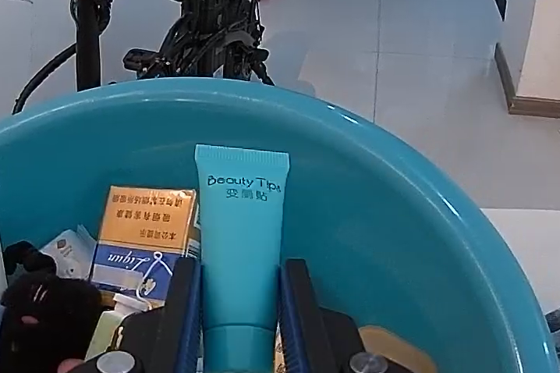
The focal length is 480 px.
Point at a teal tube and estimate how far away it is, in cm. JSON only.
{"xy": [242, 182], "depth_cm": 13.2}
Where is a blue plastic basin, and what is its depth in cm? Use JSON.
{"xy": [393, 242], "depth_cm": 19.2}
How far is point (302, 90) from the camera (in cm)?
158.8
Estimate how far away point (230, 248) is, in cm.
11.8
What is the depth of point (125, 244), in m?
0.240
